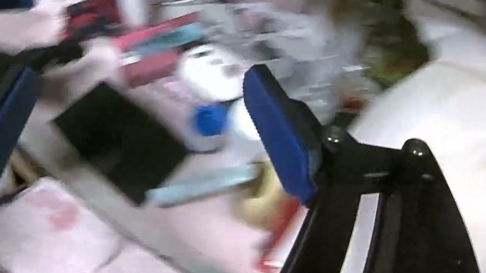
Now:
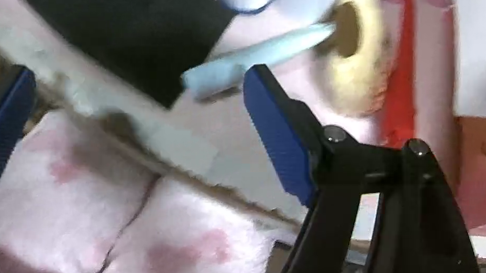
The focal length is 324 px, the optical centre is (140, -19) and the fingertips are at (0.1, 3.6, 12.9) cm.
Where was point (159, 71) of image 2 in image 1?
[136, 185]
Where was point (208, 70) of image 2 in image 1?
[167, 191]
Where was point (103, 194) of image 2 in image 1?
[86, 242]
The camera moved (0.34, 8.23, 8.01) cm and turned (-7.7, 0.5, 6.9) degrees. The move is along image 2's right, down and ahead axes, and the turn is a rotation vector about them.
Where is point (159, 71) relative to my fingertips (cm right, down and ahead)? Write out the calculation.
Same point in image 1: (136, 185)
Lens distortion: too large to triangulate
Depth ≈ 14.7 cm
Right of the camera = (x − centre x) × depth / focal length = (159 − 140) × 14.7 / 324 = 0.9 cm
Down from the camera = (y − centre y) × depth / focal length = (71 − (-19)) × 14.7 / 324 = 4.1 cm
From the fingertips = (right, down, depth) − fingertips = (0.9, 4.1, 14.7) − (0.1, 3.6, 12.9) = (0.8, 0.5, 1.8) cm
Is that point where the fingertips would close? no
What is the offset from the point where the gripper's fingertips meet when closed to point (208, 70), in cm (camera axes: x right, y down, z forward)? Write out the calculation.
Same point in image 1: (167, 191)
Lens distortion: too large to triangulate
Depth ≈ 13.6 cm
Right of the camera ≈ 3.0 cm
Down from the camera ≈ 3.9 cm
From the fingertips = (right, down, depth) − fingertips = (3.0, 3.9, 13.6) − (0.1, 3.6, 12.9) = (2.9, 0.3, 0.7) cm
Is that point where the fingertips would close? maybe
